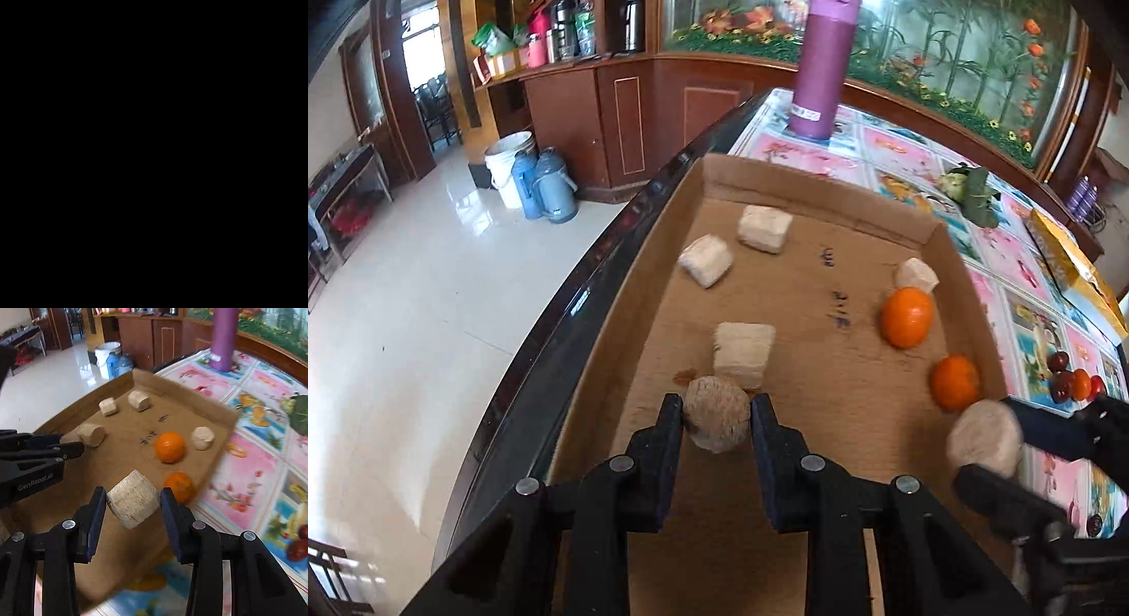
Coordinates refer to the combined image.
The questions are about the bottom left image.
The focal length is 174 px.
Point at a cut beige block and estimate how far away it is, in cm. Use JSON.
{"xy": [133, 503], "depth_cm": 11.3}
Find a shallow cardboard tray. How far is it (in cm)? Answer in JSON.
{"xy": [123, 454], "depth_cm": 21.9}
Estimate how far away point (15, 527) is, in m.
0.148
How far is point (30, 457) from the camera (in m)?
0.124
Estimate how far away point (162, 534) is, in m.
0.153
